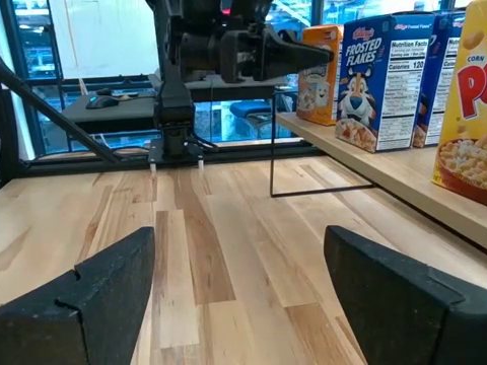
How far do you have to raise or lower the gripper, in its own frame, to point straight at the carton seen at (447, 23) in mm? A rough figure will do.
up 86 mm

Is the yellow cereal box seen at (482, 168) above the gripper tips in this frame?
yes

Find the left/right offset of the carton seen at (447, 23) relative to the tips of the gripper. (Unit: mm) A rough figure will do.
right 196 mm

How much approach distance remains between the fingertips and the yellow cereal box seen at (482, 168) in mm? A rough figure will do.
roughly 99 mm

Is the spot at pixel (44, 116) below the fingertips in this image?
no

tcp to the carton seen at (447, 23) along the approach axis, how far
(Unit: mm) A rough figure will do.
roughly 221 mm

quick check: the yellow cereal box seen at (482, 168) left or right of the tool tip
right

